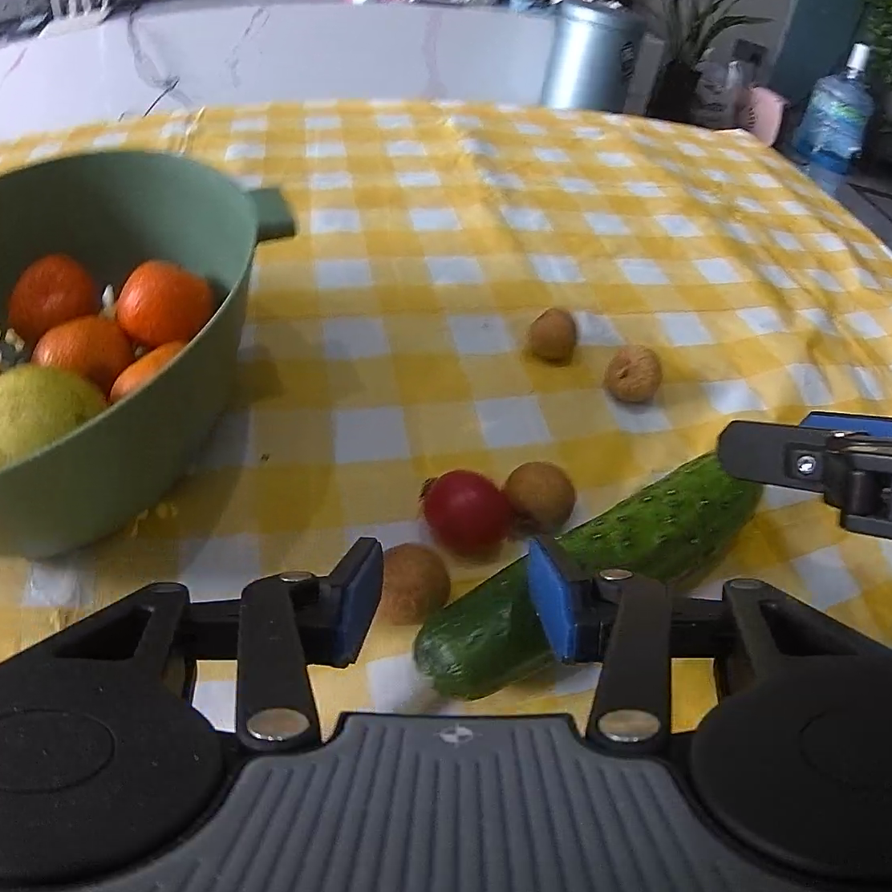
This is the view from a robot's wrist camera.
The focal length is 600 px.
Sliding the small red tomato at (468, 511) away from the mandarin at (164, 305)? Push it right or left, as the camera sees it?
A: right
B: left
A
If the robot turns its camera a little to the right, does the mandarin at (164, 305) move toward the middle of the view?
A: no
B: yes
A
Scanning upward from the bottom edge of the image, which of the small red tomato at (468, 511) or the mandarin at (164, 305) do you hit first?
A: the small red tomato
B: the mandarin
A
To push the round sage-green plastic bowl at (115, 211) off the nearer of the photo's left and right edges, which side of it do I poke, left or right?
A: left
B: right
B
